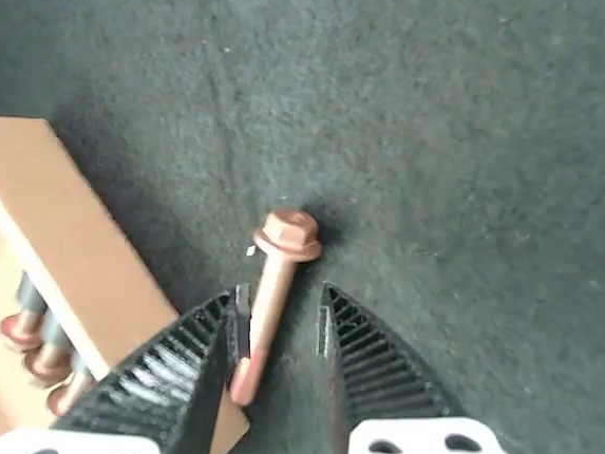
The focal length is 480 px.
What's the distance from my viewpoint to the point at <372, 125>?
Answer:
The point at <372, 125> sits about 17.5 centimetres away.
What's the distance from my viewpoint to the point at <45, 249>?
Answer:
The point at <45, 249> sits about 20.3 centimetres away.
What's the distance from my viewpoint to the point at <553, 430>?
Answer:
The point at <553, 430> sits about 16.9 centimetres away.
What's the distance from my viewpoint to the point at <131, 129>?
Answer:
The point at <131, 129> sits about 22.7 centimetres away.
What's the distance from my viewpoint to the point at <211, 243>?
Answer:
The point at <211, 243> sits about 22.0 centimetres away.
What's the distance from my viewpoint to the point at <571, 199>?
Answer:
The point at <571, 199> sits about 15.2 centimetres away.
